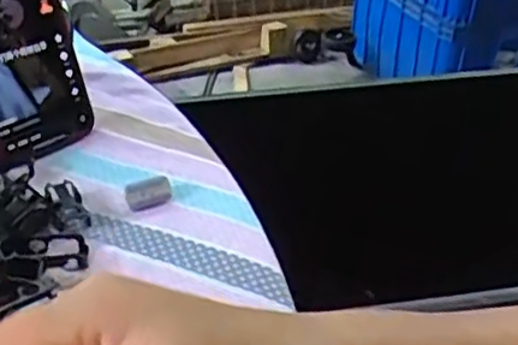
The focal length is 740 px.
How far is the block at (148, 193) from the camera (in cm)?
42.5
